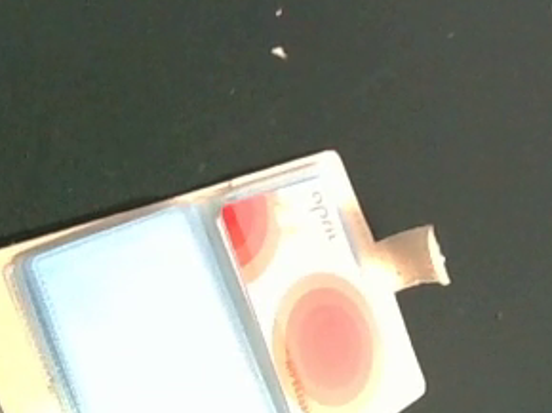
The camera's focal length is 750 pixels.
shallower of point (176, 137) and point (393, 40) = point (176, 137)
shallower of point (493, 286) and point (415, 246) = point (415, 246)
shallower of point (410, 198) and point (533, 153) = point (410, 198)
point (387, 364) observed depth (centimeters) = 28.3
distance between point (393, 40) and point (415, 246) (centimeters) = 11.3
